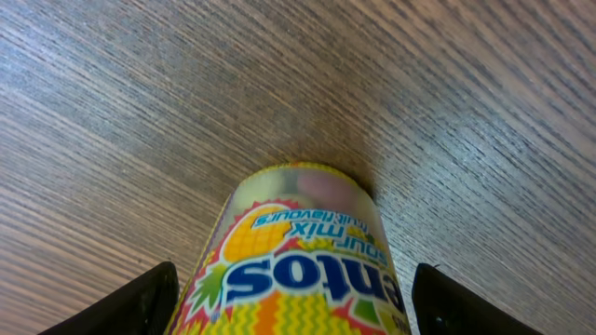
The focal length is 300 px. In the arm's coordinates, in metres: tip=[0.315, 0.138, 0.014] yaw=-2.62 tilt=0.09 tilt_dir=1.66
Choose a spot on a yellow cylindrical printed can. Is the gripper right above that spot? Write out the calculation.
Yellow cylindrical printed can: pixel (294, 275)
Spot straight below the gripper: (297, 221)
Error right in the picture ≈ 0.002 m
Error up in the picture ≈ 0.027 m (as if seen from straight overhead; perspective puts the point's pixel below the landing spot)
Picture right, in the arm's axes = (cos(yaw), sin(yaw)) = (cos(-2.62), sin(-2.62)) = (-0.867, -0.498)
Picture up, in the arm's axes = (-sin(yaw), cos(yaw)) = (0.498, -0.867)
Move = error right × picture right + error up × picture up = 0.002 × (-0.867, -0.498) + 0.027 × (0.498, -0.867) = (0.012, -0.024) m
Target = tip + move = (0.315, 0.138) + (0.012, -0.024) = (0.327, 0.114) m
Distance to move = √(0.012² + (-0.024)²) = 0.027 m
Lined up (within 0.02 m)? 0.027 ≥ 0.02, so no
